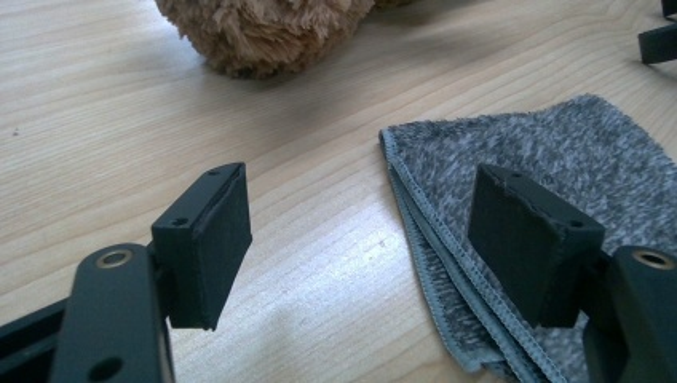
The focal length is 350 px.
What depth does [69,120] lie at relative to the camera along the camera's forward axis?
0.638 feet

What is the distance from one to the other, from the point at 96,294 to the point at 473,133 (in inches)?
6.85

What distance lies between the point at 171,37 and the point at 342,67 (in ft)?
0.407

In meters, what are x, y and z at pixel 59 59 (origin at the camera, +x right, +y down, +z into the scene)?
(-0.181, -0.086, 0.223)

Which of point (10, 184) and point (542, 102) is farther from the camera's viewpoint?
point (542, 102)

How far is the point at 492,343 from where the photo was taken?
0.134m

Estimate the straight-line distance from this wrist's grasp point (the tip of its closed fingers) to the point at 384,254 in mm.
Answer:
65

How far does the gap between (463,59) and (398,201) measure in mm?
140

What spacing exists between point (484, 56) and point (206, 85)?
0.197m

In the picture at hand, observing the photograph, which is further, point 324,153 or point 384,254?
point 324,153

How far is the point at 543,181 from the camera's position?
174 millimetres

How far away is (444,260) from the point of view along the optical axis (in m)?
0.150

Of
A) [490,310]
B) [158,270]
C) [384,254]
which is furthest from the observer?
[384,254]

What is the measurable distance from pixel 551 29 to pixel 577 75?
5.9 cm

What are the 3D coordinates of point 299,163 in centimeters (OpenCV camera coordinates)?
(-2.1, -1.5, 18.8)

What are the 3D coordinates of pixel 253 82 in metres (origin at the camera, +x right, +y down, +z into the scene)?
(-0.055, -0.071, 0.223)

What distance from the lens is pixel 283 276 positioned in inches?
5.98

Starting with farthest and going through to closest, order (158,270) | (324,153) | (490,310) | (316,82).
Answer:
(316,82) → (324,153) → (490,310) → (158,270)

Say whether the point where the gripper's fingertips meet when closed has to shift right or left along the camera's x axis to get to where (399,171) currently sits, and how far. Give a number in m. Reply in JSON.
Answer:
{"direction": "right", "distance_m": 0.025}

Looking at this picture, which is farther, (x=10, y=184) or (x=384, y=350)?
(x=10, y=184)

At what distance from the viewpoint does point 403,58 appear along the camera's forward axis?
24.7 centimetres

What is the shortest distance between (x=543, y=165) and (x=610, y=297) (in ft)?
0.426

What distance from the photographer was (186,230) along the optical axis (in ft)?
0.230

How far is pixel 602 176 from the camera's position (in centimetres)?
17.5

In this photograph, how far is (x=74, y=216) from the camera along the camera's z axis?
6.35 inches

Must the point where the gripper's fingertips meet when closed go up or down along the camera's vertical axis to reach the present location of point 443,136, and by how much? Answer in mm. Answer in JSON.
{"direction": "up", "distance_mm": 24}

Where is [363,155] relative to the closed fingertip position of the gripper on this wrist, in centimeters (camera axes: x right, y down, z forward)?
(0.9, -1.6, 8.6)
